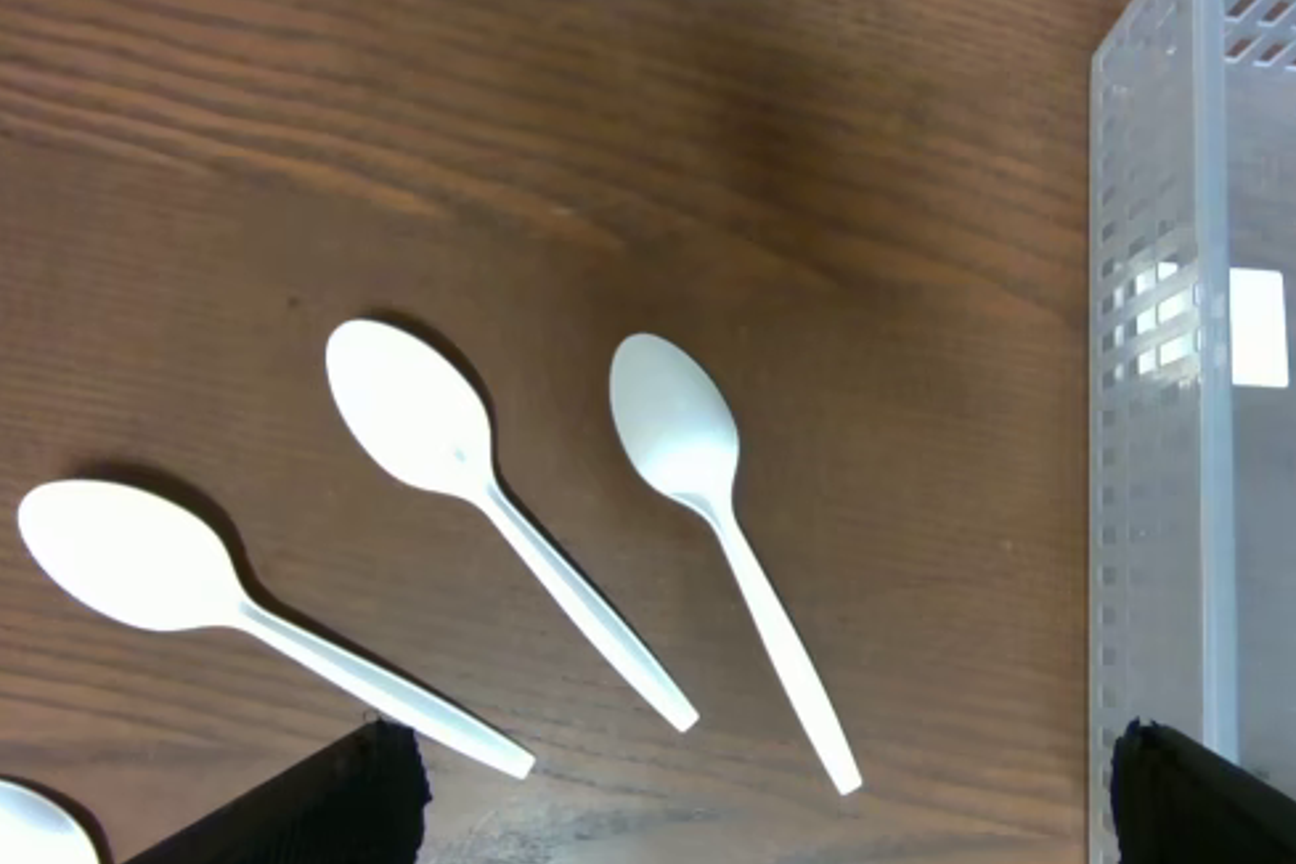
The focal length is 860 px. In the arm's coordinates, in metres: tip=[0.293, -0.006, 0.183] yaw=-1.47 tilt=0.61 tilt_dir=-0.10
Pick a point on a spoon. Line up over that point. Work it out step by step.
Spoon: at (136, 557)
Spot straight below the gripper: (672, 644)
Error right in the image ≈ -0.166 m
Error up in the image ≈ 0.026 m
Image right, in the arm's axes = (cos(yaw), sin(yaw)) = (cos(-1.47), sin(-1.47)) = (0.101, -0.995)
Image up, in the arm's axes = (-sin(yaw), cos(yaw)) = (0.995, 0.101)
Move = error right · image right + error up · image up = -0.166 · (0.101, -0.995) + 0.026 · (0.995, 0.101) = (0.009, 0.168) m
New position = tip + move = (0.293, -0.006) + (0.009, 0.168) = (0.302, 0.162) m
Distance to move = √(0.009² + 0.168²) = 0.168 m
Lined up before the move (within 0.02 m)? 0.168 ≥ 0.02, so no
